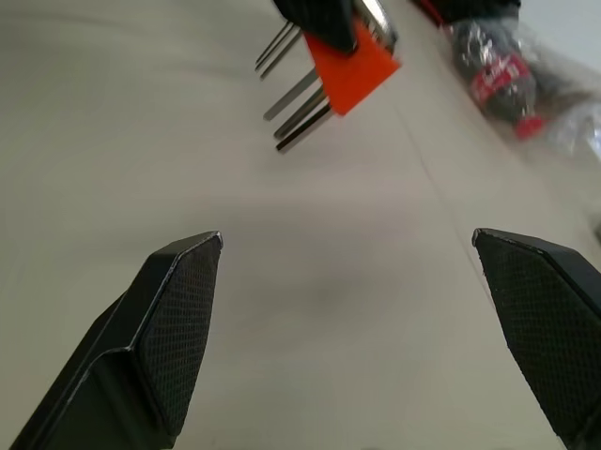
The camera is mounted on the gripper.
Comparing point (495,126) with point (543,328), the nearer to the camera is point (543,328).
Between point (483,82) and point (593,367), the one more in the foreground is point (593,367).
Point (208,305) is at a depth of 9 centimetres.
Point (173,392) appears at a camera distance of 7 centimetres.
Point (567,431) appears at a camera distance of 7 centimetres.
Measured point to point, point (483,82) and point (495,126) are 7 centimetres apart.
